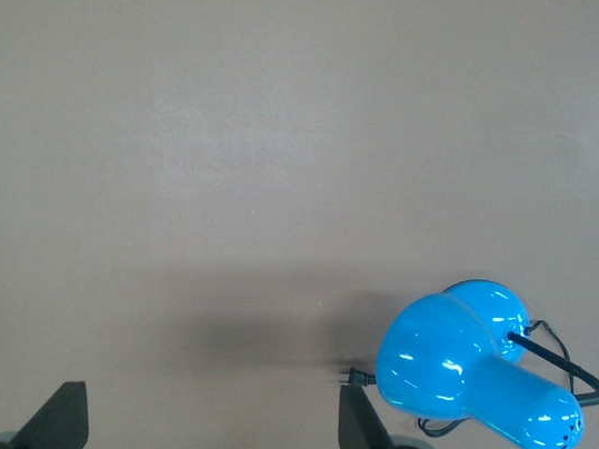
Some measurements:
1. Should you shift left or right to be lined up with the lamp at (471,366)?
right
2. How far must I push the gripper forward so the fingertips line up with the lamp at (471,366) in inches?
6.7
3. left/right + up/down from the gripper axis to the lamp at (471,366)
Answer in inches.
7.6 to the right, 2.5 down
